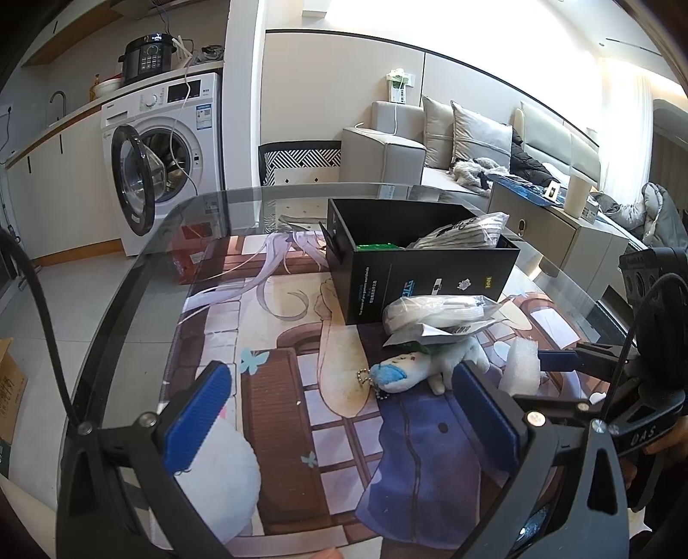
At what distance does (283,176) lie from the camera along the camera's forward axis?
5.173 feet

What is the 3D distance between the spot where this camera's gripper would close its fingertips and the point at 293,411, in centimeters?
6.7

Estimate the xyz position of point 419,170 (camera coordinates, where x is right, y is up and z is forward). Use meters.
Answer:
(0.312, 0.470, 0.965)

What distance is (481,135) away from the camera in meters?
1.180

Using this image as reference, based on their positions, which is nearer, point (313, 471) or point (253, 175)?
point (313, 471)

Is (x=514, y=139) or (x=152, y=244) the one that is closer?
(x=152, y=244)

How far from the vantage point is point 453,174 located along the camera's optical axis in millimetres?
1220

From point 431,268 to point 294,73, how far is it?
1639 mm

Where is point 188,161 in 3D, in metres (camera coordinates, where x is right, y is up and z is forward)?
(-0.666, 0.541, 0.912)

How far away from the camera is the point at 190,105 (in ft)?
2.497

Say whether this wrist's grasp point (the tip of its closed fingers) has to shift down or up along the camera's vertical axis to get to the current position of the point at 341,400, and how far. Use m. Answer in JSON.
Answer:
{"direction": "down", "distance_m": 0.045}

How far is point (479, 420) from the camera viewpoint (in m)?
0.081

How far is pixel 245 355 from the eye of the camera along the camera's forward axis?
195 millimetres

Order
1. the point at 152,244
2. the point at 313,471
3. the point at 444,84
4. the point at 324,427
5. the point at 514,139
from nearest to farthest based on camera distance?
the point at 313,471
the point at 324,427
the point at 152,244
the point at 444,84
the point at 514,139

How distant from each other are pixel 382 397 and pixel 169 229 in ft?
1.390

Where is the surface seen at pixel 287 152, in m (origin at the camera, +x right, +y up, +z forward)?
(-0.345, 0.839, 1.483)

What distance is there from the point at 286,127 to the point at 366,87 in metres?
0.570

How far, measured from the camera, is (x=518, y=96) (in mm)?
1389

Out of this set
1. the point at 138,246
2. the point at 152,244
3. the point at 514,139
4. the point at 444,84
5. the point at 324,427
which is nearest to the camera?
the point at 324,427

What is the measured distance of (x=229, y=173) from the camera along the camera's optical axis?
103.6 centimetres

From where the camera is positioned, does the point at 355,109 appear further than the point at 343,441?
Yes

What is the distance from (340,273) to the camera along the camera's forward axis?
0.782 feet

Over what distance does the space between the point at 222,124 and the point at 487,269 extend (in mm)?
1148

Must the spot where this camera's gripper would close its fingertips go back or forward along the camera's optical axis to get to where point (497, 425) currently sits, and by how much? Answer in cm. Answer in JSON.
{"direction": "back", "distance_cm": 6.2}

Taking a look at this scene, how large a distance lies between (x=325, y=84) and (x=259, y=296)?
1.609 meters

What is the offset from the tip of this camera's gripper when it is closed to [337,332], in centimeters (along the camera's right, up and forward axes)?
(-0.3, -0.5, 9.3)

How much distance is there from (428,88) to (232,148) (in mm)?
1358
